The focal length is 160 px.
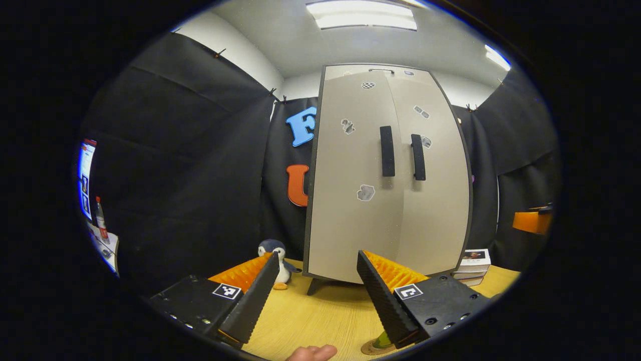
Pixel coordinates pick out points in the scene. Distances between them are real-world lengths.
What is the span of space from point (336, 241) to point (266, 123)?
3.163 feet

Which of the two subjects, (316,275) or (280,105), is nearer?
(316,275)

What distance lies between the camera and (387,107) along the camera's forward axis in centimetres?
40.6

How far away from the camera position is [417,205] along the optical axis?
13.83 inches

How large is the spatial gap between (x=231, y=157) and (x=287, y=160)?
0.38 meters

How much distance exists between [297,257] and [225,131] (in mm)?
957

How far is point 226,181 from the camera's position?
0.73m

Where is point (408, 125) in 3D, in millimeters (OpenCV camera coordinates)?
(260, -193, 391)

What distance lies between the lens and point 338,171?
423 mm

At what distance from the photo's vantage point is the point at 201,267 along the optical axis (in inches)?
20.20

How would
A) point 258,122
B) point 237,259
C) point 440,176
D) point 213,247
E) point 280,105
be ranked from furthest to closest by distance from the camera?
point 280,105 > point 258,122 > point 237,259 > point 213,247 > point 440,176

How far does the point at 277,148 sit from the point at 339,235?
0.82m

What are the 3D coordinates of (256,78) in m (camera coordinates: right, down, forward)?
(-0.670, -1.242, 1.226)

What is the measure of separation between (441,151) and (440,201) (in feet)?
0.53

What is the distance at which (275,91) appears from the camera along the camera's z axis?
42.36 inches

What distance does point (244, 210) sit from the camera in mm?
818

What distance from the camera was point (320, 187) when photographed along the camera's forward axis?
433 mm

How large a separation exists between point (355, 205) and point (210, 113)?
0.82 meters

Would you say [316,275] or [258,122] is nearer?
[316,275]

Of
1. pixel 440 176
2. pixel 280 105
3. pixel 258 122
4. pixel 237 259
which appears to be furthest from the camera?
pixel 280 105

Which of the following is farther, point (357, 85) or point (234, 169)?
point (234, 169)

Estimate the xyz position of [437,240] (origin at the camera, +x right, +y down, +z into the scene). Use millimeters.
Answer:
(311, 173, 316)

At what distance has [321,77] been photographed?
1.705 feet
